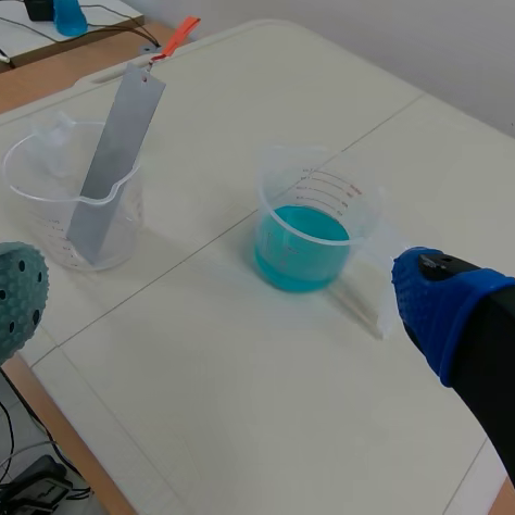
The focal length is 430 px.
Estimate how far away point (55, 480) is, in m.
0.46
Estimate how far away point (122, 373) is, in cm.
29.5
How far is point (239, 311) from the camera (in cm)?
33.4
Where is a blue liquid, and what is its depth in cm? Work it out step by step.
Position in the image: (71, 21)
Edge pixels: (54, 15), (82, 14)
Apparent size = sqrt((82 - 54)^2 + (15 - 14)^2) = 28 px
Real size: about 5.9 cm
Distance from the camera = focal length * real size / apparent size = 430 * 5.9 / 28 = 90.6 cm
